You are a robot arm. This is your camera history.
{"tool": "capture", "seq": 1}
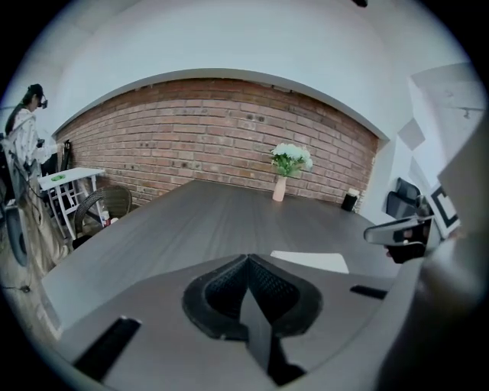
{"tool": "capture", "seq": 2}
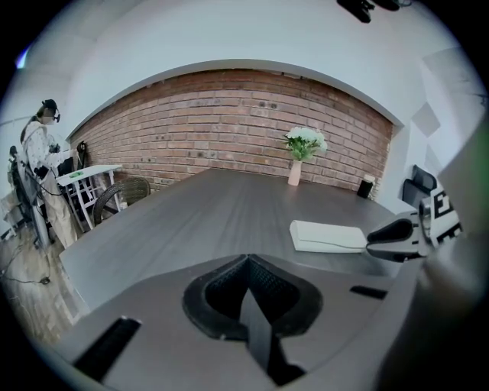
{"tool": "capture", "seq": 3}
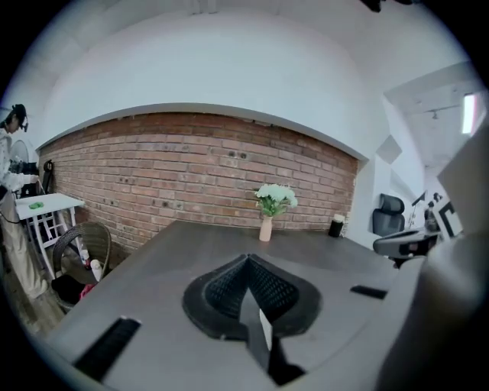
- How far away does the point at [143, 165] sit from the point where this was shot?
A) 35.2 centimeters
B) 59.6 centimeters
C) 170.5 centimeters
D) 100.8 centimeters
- B) 59.6 centimeters
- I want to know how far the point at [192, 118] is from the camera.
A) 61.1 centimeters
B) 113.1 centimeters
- A) 61.1 centimeters
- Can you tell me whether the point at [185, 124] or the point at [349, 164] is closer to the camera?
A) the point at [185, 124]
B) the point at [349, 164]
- A) the point at [185, 124]
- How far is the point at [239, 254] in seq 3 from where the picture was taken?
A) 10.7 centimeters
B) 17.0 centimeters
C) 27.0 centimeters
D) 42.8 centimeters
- D) 42.8 centimeters
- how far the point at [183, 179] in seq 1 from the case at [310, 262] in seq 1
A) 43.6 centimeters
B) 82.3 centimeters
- B) 82.3 centimeters
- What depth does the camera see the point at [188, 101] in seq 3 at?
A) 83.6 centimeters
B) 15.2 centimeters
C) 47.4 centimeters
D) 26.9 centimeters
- C) 47.4 centimeters
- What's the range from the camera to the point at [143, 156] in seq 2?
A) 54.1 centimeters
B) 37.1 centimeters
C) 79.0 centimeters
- C) 79.0 centimeters
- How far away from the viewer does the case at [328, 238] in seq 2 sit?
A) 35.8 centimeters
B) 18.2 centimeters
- B) 18.2 centimeters
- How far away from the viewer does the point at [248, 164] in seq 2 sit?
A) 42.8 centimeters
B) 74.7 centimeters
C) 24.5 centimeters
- B) 74.7 centimeters
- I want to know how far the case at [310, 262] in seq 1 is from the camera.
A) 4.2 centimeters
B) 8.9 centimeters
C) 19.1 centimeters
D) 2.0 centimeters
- C) 19.1 centimeters
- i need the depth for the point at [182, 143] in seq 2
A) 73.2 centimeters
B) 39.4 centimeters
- A) 73.2 centimeters
